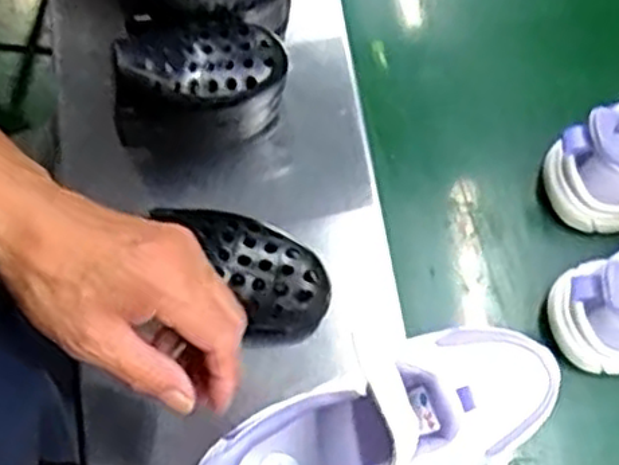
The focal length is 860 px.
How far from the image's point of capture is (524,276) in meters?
0.666

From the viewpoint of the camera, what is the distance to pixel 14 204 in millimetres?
411

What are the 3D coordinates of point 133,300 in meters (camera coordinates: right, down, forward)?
(-0.082, 0.032, 0.405)

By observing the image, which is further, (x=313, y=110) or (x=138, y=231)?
(x=313, y=110)

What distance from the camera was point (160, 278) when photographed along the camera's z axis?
0.403 m

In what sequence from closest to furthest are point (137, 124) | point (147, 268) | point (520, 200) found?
point (147, 268)
point (137, 124)
point (520, 200)

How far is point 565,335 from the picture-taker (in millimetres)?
619

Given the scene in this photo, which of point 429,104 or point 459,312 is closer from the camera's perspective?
point 459,312

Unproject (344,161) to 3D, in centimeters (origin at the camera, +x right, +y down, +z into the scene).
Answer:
(2.8, -5.6, 69.1)

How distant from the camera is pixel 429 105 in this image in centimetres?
74.1

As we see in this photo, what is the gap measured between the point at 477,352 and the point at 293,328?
13.5 cm

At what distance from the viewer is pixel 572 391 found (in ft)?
2.066

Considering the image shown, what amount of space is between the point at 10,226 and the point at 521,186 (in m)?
0.426

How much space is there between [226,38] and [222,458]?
0.285 meters

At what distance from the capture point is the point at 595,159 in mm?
604

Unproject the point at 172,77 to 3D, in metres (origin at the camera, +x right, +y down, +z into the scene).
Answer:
(-0.092, -0.104, 0.588)

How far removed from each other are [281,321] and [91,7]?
1.079 ft

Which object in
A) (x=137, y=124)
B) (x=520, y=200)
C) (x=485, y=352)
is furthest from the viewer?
(x=520, y=200)

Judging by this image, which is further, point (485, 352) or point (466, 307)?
point (466, 307)

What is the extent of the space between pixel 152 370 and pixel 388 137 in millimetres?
372

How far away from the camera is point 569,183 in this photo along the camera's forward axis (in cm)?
64.2

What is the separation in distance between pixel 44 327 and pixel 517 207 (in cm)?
41.3

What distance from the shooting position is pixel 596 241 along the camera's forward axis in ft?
2.178
